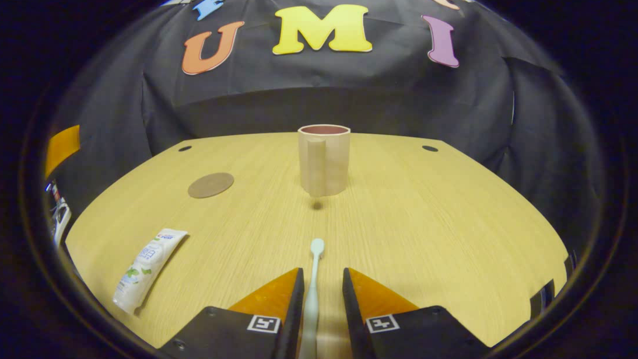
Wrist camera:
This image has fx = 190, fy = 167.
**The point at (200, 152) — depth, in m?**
0.529 m.

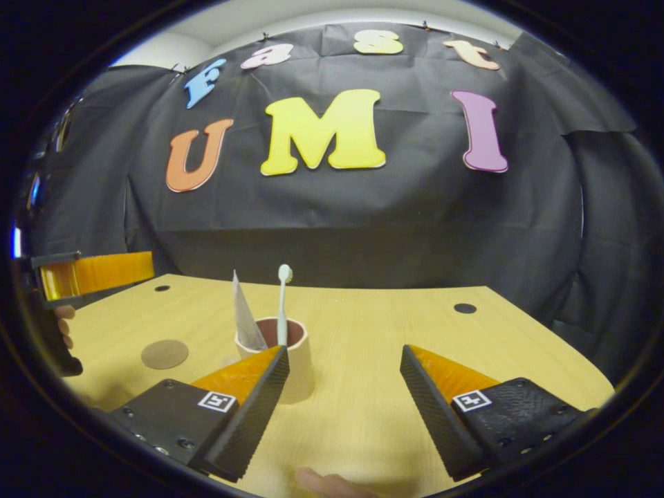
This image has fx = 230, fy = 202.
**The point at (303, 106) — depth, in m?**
0.577 m.

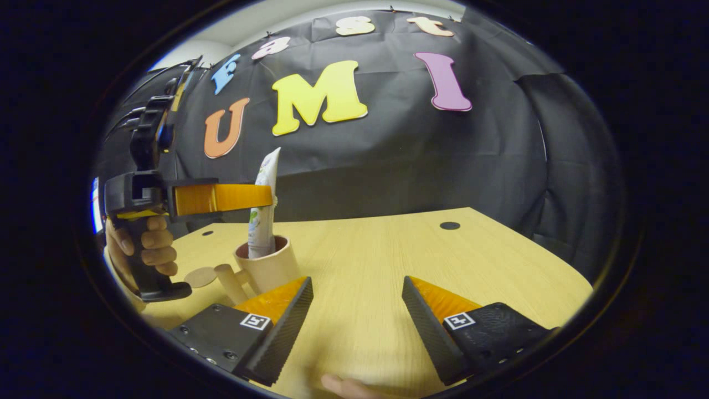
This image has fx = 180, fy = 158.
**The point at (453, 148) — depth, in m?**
0.500 m.

